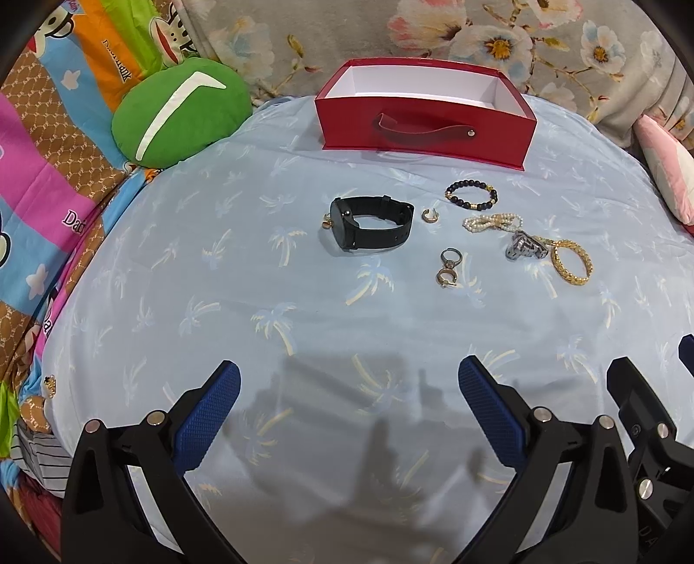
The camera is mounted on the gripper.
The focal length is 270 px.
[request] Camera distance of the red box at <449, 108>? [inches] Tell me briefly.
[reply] The red box at <449, 108> is at a depth of 11.2 inches.
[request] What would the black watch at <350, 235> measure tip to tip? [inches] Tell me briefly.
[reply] The estimate for the length of the black watch at <350, 235> is 3.7 inches.
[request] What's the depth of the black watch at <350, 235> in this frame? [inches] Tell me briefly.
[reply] From where the picture was taken, the black watch at <350, 235> is about 9.3 inches away.
